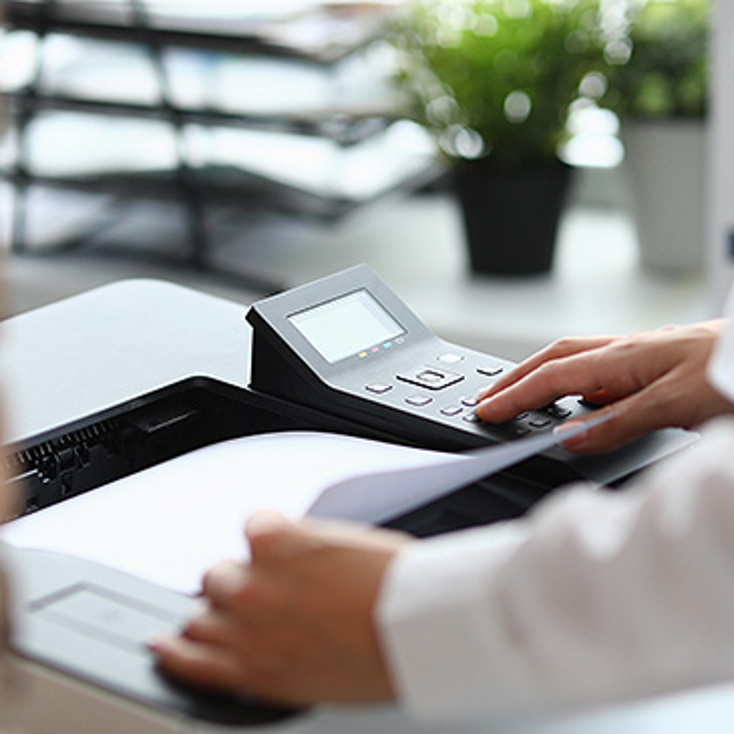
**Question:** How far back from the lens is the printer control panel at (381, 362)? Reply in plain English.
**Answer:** The camera's distance to the printer control panel at (381, 362) comes out to 1.49 meters.

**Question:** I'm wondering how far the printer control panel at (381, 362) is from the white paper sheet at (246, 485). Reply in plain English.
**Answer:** As the crow flies, the white paper sheet at (246, 485) to the printer control panel at (381, 362) is 0.15 meters.

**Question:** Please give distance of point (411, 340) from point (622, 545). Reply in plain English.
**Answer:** The Euclidean distance from point (411, 340) to point (622, 545) measures 0.50 meters.

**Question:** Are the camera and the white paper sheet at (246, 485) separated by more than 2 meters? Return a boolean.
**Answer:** false

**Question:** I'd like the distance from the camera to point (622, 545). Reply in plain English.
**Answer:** From where the picture was taken, point (622, 545) is about 1.04 meters away.

